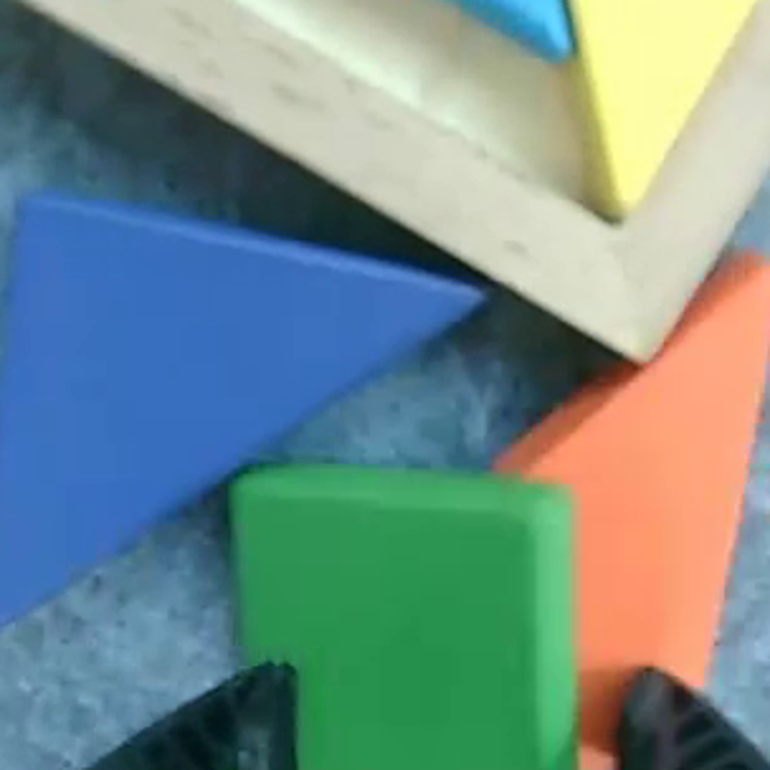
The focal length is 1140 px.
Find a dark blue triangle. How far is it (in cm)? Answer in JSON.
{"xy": [168, 343], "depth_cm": 11.0}
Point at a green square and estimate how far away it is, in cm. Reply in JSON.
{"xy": [416, 591], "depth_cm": 11.0}
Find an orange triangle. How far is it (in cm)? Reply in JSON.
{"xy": [652, 444], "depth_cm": 11.1}
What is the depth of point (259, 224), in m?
0.115
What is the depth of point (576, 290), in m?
0.105
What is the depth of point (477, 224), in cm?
10.3
